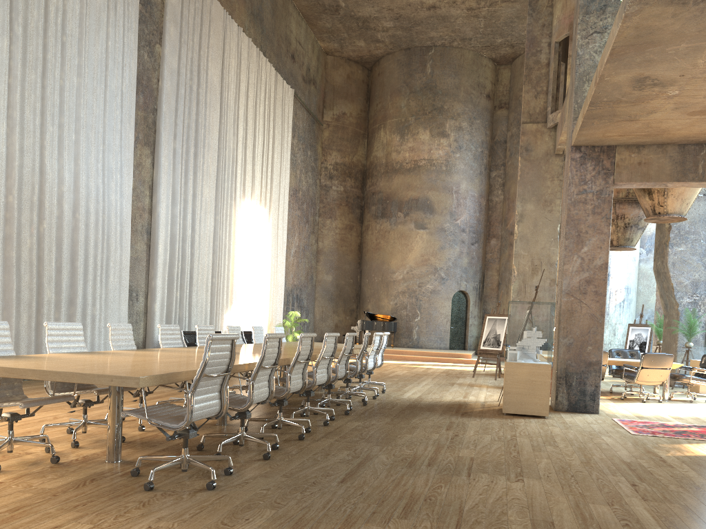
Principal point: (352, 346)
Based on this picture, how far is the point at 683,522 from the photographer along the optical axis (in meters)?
3.75

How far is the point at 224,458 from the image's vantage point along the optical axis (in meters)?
4.31

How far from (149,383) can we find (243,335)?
11.6 metres

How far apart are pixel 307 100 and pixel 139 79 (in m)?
10.7

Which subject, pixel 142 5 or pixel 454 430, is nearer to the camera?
pixel 454 430

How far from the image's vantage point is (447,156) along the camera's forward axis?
22.6 metres

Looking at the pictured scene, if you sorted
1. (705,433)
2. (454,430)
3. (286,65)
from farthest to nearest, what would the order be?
1. (286,65)
2. (705,433)
3. (454,430)

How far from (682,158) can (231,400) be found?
722 centimetres

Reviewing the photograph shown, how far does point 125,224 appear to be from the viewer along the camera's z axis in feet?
37.4

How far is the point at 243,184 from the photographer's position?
16487 mm

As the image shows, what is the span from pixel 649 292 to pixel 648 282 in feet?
1.28

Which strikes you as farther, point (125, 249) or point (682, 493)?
point (125, 249)

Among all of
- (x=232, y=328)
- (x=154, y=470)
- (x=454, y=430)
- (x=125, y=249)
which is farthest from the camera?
(x=125, y=249)

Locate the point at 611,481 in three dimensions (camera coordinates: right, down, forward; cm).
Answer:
(201, 105, 471)

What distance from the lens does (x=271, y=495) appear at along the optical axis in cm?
390

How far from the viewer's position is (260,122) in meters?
17.4

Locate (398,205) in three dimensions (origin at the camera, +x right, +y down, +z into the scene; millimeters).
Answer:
(1737, -5336, 22949)

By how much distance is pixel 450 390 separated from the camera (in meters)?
11.1

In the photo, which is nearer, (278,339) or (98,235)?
(278,339)

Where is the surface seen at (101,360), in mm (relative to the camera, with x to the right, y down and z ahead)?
(-1902, 108, 4585)

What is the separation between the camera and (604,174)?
8.66m

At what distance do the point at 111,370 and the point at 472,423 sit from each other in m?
4.66

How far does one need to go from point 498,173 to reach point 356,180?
5632 mm
